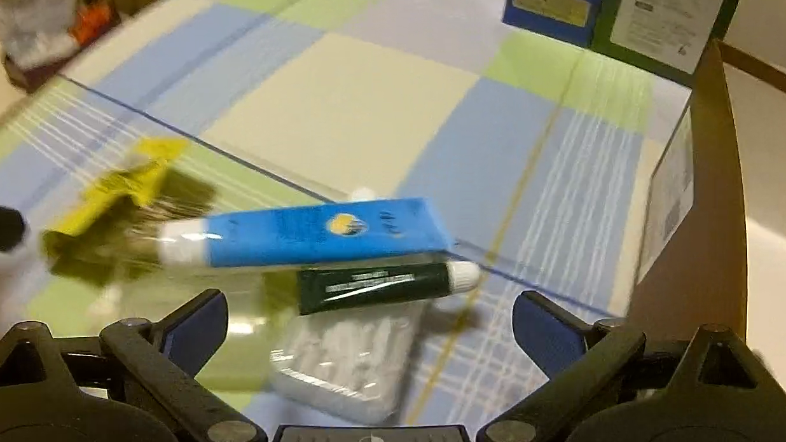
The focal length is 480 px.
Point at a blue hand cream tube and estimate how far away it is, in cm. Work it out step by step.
Pixel: (384, 228)
Edge pixels: (155, 246), (440, 224)
Apparent span = sqrt((440 - 155)**2 + (246 - 224)**2) = 286 px
Actual span ~ 13.9 cm
Distance from the camera = focal length * actual span / apparent span = 480 * 13.9 / 286 = 23.3 cm
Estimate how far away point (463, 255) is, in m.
0.259
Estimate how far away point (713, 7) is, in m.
0.319
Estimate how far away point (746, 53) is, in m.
0.211
